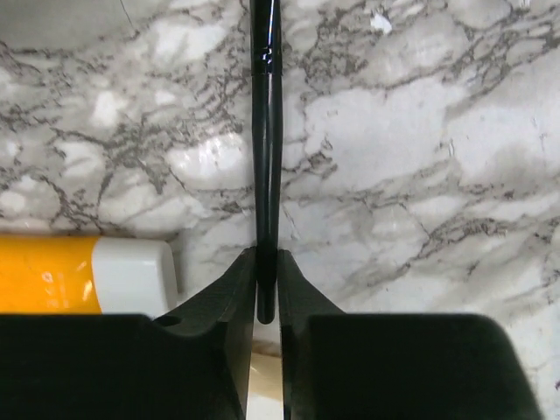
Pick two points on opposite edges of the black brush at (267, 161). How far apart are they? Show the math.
Physical size: about 1.1 cm
Opposite edges: (254, 161), (281, 161)
Size in the image = 281 - 254 = 27 px
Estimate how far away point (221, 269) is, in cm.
15.4
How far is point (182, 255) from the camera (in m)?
0.152
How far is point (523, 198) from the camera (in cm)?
14.9
